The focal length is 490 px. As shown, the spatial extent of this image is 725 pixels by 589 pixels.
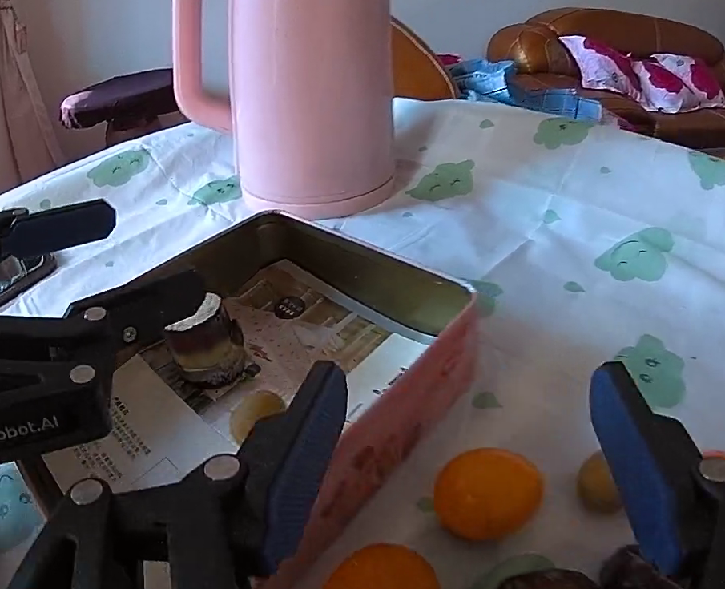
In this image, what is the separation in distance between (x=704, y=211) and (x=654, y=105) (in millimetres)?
2239

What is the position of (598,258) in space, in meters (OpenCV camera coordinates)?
(0.164, -0.024, 0.316)

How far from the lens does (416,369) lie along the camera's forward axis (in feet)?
0.596

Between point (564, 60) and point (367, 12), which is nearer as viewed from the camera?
point (367, 12)

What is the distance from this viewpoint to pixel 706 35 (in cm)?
238.9

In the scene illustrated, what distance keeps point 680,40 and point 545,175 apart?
10.083ft

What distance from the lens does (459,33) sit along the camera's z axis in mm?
2340

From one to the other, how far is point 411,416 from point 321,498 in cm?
5.3

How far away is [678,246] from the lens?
11.73 inches

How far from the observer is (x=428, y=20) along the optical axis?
2.269m

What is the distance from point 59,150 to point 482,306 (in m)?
2.396

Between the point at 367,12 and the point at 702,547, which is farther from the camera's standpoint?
the point at 367,12

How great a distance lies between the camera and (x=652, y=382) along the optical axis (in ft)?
0.713

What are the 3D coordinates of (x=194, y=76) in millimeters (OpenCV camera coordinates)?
(-151, -177, 374)

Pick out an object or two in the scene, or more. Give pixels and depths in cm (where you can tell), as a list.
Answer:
- small yellow-brown round fruit (255, 407)
- tall pink kettle (307, 67): 32.5 cm
- pink tin tray (379, 263): 25.4 cm

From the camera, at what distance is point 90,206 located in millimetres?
197

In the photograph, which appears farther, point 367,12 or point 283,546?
point 367,12

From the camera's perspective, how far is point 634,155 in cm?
33.9
